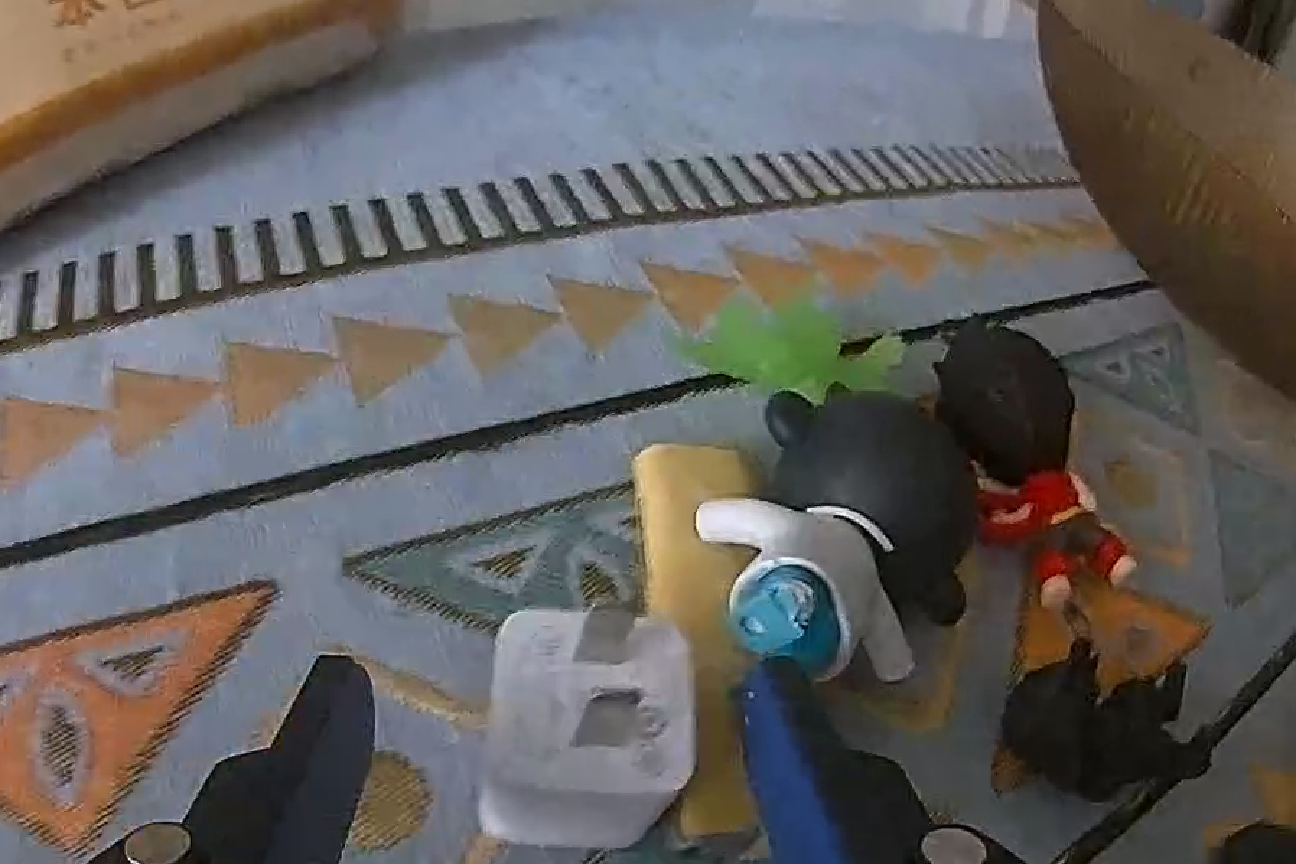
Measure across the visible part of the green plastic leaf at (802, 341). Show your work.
True span ≈ 4.8 cm
Opposite edges: (703, 325), (902, 358)
Apparent span = √((902 − 703)² + (358 − 325)²) = 202 px
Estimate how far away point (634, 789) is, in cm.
10.8
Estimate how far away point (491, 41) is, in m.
0.300
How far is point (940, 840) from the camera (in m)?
0.074
